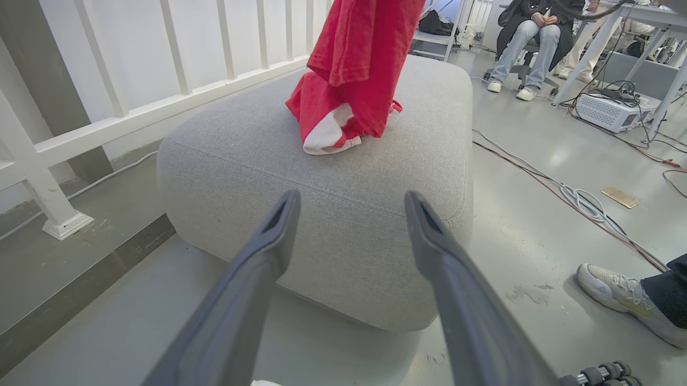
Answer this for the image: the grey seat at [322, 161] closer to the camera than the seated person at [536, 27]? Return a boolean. True
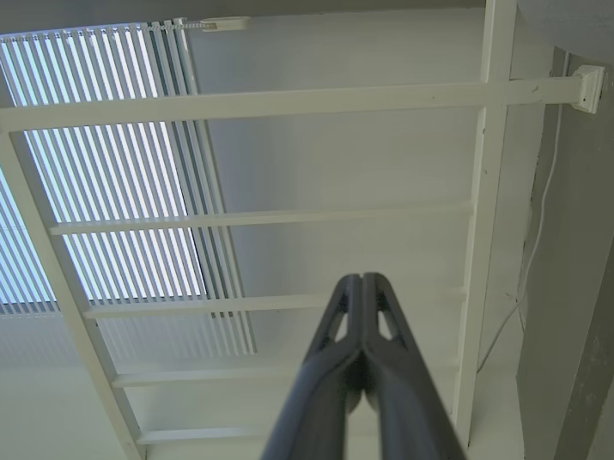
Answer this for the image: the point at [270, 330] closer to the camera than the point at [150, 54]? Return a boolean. False
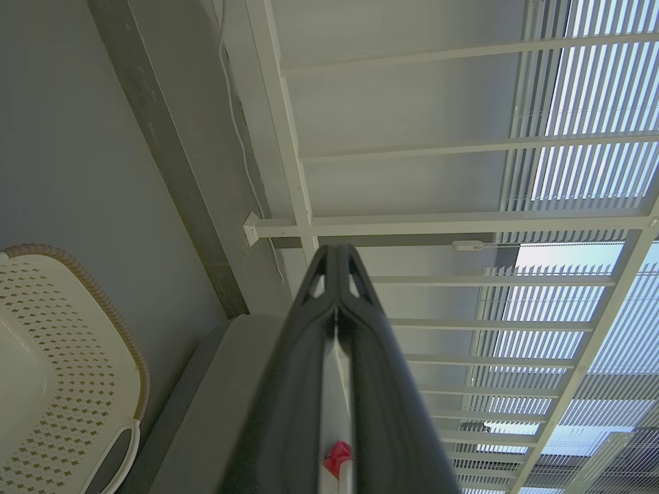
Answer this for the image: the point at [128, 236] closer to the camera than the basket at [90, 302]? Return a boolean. False
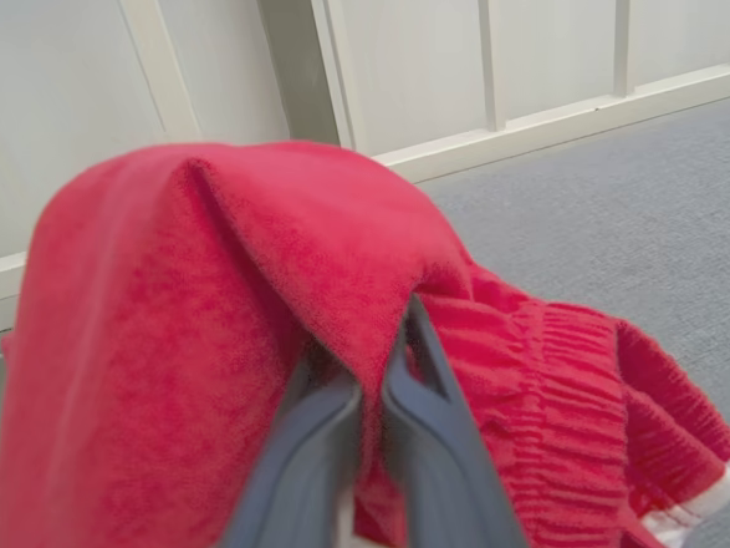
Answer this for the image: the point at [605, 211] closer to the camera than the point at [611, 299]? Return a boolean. False
